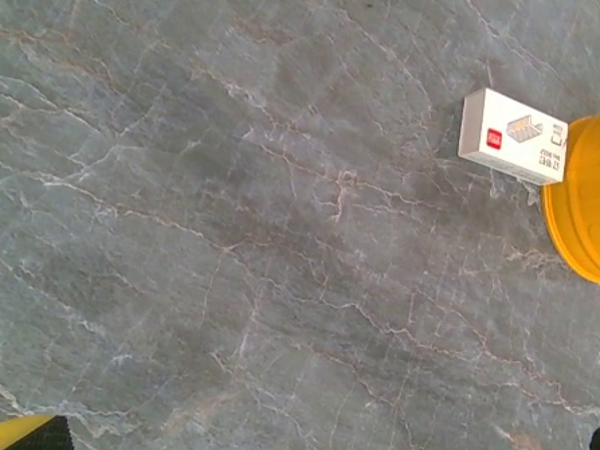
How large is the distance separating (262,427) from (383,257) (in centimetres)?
8.5

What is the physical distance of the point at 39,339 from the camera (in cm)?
17.2

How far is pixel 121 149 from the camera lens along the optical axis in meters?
0.19

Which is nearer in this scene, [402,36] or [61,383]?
[61,383]

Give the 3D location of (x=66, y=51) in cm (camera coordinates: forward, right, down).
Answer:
(18.5, -7.9, -5.9)

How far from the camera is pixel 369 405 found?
0.708ft

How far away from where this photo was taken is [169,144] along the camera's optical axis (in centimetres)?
19.5

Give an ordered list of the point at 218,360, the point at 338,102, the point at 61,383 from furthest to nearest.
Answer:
the point at 338,102 > the point at 218,360 > the point at 61,383

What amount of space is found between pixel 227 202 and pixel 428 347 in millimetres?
109

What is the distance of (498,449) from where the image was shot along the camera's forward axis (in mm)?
240

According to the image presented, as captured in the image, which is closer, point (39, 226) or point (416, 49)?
point (39, 226)

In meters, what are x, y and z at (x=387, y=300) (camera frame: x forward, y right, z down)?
(0.224, 0.038, 0.032)

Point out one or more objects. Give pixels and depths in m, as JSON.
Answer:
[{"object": "small white box", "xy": [514, 136], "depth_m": 0.243}]

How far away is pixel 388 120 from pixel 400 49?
35 mm

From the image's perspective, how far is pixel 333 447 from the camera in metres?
0.21

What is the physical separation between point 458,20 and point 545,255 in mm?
125

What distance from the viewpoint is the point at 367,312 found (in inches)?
8.65

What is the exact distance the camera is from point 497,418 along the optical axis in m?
0.24
